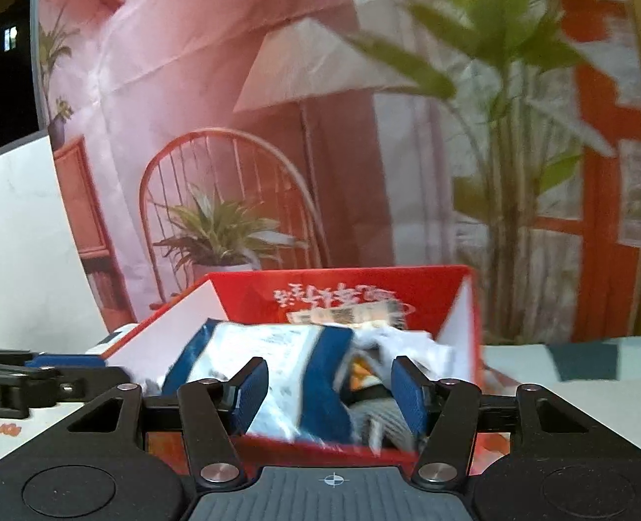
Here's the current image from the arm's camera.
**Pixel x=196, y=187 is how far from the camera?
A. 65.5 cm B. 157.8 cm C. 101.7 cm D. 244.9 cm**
A

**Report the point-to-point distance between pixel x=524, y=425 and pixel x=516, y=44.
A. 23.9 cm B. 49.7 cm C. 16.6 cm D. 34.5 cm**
B

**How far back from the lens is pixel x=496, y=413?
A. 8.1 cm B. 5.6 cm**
A

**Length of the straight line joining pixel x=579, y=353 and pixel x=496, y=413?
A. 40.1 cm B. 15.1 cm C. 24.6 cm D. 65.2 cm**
A

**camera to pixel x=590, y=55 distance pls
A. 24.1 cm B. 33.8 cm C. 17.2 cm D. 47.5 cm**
B

